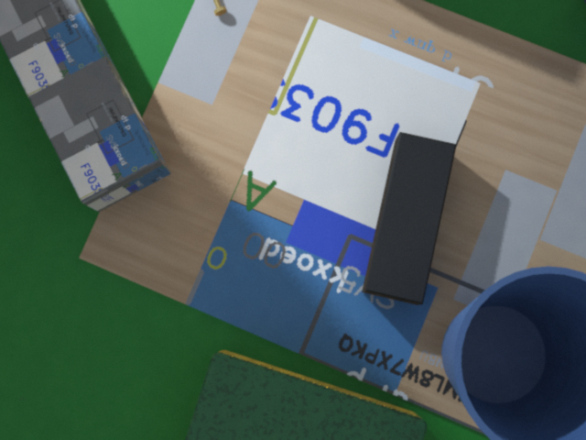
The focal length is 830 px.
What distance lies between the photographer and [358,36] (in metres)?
0.468

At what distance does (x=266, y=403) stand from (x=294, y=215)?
0.345 feet

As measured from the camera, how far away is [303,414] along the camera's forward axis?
0.410 meters

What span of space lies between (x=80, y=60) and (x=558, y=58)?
262 mm

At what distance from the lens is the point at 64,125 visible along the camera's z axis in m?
0.422

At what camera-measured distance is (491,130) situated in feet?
1.515

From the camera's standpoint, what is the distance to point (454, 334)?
370mm

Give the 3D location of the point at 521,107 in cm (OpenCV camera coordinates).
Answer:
(12.7, -6.2, 46.3)

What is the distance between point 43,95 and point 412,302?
8.62 inches

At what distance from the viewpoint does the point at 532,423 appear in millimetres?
396

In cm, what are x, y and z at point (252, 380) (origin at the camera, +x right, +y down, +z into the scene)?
(-2.0, 8.0, 41.2)

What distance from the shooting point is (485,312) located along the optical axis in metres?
0.446

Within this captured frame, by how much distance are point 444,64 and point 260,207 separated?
0.429 ft

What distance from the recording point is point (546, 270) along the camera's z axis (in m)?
0.353

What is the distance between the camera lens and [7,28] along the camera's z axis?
0.428m

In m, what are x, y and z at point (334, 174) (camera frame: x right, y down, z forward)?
(0.023, -0.025, 0.459)
